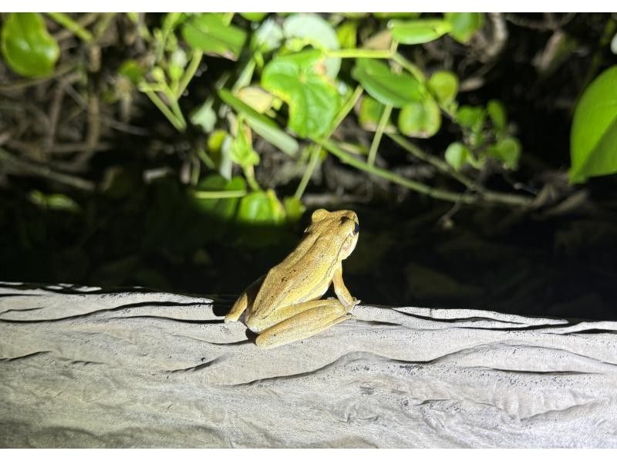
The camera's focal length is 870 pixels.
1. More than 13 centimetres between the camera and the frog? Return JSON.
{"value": true}
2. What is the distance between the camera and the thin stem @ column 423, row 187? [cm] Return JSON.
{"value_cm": 36.2}
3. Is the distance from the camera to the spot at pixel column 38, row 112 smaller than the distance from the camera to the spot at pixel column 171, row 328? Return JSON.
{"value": false}
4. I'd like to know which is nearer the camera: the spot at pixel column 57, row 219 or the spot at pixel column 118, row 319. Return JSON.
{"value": "spot at pixel column 118, row 319"}
